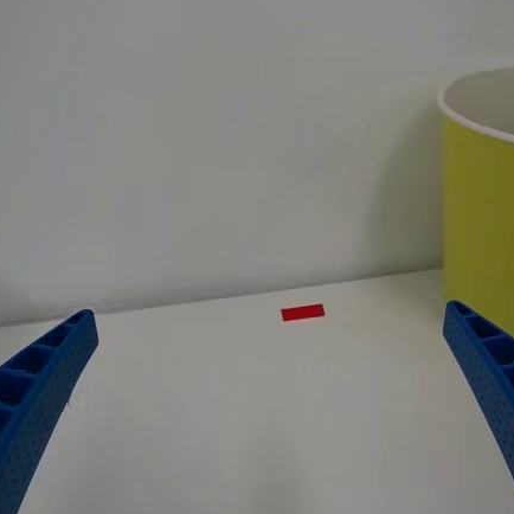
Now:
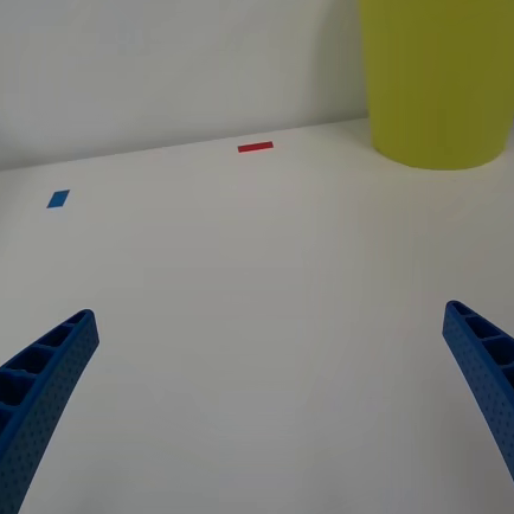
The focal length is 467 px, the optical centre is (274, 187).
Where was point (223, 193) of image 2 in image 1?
[269, 398]
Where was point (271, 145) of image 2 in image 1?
[322, 310]
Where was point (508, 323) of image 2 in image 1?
out of view
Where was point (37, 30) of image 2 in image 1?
[47, 178]
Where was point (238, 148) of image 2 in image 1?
[281, 312]
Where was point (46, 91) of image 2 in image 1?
[55, 242]
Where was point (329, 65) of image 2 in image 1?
[393, 213]
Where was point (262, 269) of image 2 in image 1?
out of view
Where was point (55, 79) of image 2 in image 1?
[66, 230]
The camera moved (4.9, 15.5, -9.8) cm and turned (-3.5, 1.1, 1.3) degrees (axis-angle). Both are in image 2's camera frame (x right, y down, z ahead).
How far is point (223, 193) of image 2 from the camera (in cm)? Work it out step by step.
Match in image 1: (269, 398)
Lens distortion: small
Without the rotation = (269, 398) rotated by (3.5, -1.1, -1.3) degrees = (265, 365)
Disparity in y = 365 - 193 = 172 px
Pixels from centre = 365 - 187 = 178 px
Depth = (focal length * move down - pixels from centre * move ahead) / disparity = (467 * 15.5 - 178 * (-9.8)) / 172 = (7238.5 - (-1744.4)) / 172 = 8982.9 / 172 = 52.2 cm
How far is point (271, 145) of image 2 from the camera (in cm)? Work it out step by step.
Match in image 1: (322, 310)
Lens distortion: small
Without the rotation = (322, 310) rotated by (3.5, -1.1, -1.3) degrees = (315, 279)
Disparity in y = 279 - 145 = 134 px
Pixels from centre = 279 - 187 = 92 px
Depth = (focal length * move down - pixels from centre * move ahead) / disparity = (467 * 15.5 - 92 * (-9.8)) / 134 = (7238.5 - (-901.6)) / 134 = 8140.1 / 134 = 60.7 cm
